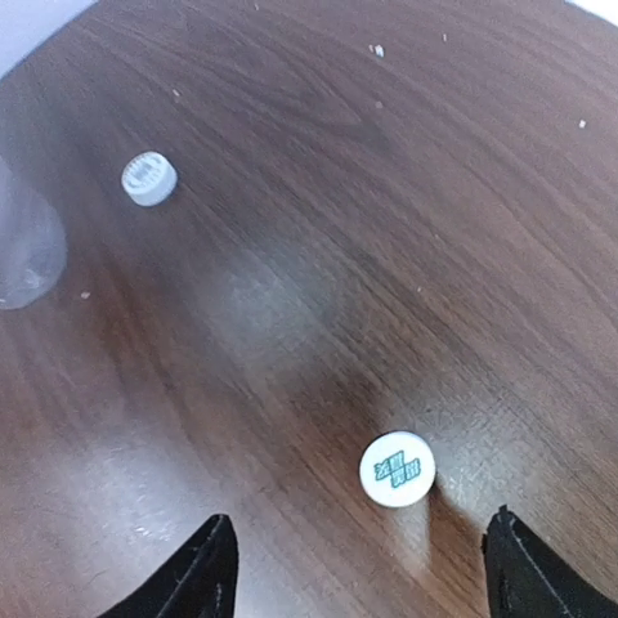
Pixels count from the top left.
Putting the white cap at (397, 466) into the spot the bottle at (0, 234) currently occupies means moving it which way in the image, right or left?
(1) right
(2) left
2

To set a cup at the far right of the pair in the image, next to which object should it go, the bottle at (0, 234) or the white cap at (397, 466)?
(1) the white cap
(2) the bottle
1

